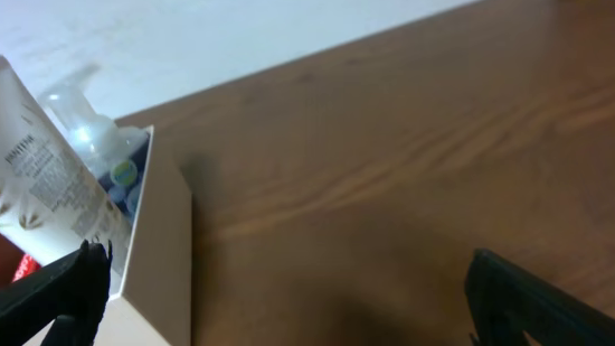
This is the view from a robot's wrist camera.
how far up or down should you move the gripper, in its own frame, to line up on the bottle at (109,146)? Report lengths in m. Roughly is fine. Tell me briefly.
Shift 0.06 m down.
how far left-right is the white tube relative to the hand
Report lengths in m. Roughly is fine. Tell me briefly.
Estimate: 0.14 m left.
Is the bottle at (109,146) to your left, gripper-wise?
yes
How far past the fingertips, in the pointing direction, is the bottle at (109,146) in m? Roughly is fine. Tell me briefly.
Approx. 0.20 m.
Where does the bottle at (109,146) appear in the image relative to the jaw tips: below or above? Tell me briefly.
In the image, the bottle at (109,146) is above the jaw tips.
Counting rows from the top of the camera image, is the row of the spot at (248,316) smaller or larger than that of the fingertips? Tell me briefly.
The row number is larger for the spot at (248,316).
